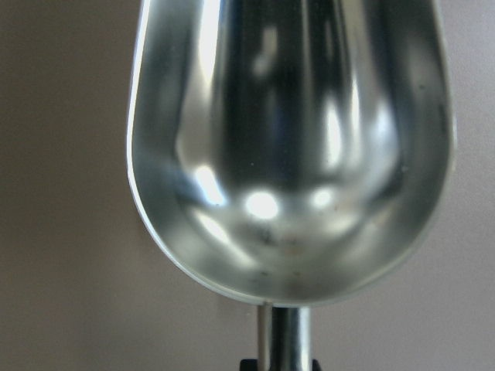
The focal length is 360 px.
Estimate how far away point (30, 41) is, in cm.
15.0
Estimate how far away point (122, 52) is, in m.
0.157
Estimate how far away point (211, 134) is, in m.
0.137
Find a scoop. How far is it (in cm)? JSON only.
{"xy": [291, 135], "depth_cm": 13.8}
